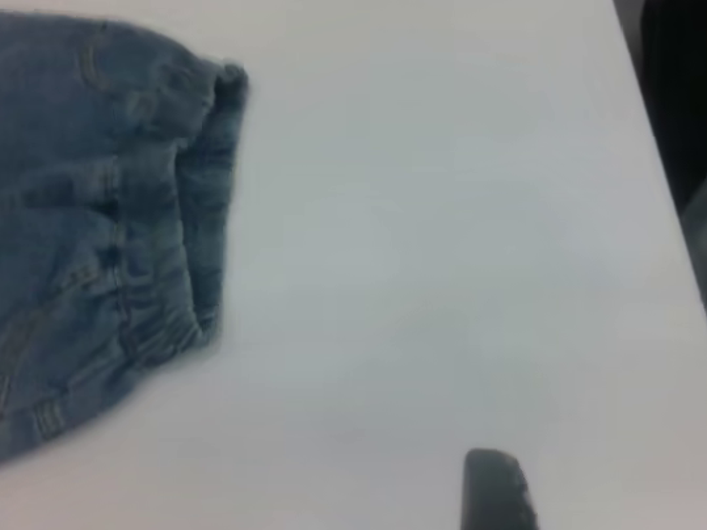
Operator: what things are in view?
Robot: there's a piece of denim clothing, a white surface, a dark gripper tip and some dark stuff off to the right.
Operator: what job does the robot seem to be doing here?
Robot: handling or folding clothes, it looks like
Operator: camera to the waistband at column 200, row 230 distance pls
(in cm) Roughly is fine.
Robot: about 49 centimetres
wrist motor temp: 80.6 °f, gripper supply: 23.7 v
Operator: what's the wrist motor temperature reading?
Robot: the wrist motor is reading 80.6 °f.
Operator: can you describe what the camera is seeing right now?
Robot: a blue denim garment with a gathered elastic waistband lies on a plain white surface, cut off by the left edge of the view. a dark gripper tip pokes in at the bottom, and there's something dark past the surface's edge on the right. the picture is a bit blurry.
